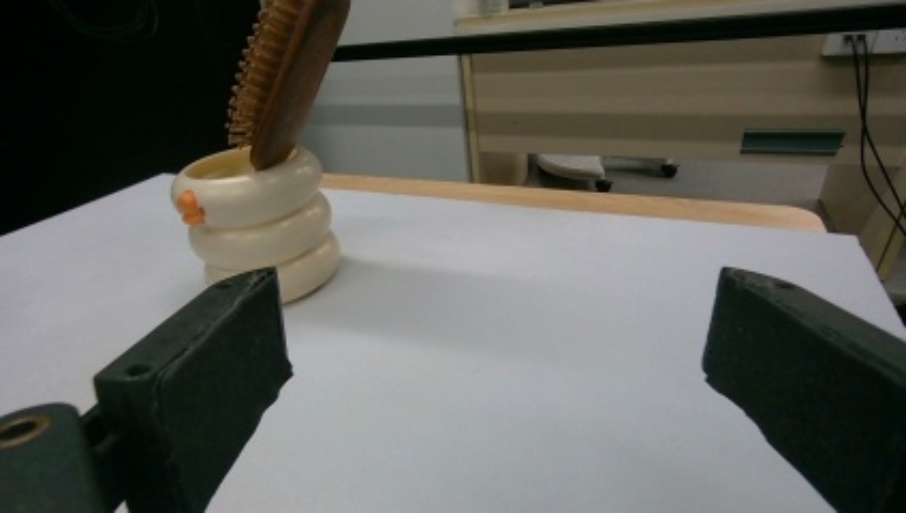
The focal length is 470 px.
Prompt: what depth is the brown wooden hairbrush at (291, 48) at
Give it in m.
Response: 0.259

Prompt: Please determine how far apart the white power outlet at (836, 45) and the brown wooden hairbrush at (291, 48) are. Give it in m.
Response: 1.296

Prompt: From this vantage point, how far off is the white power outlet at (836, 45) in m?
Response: 1.048

